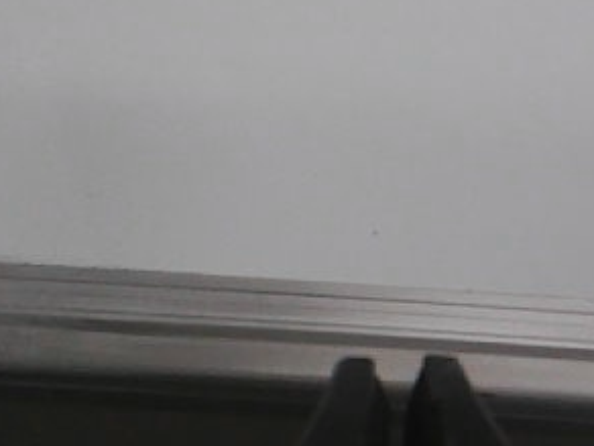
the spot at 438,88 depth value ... 7.2 inches
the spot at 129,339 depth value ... 6.8 inches
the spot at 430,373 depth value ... 4.2 inches
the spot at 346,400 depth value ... 4.0 inches
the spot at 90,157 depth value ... 7.5 inches
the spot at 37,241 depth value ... 7.5 inches
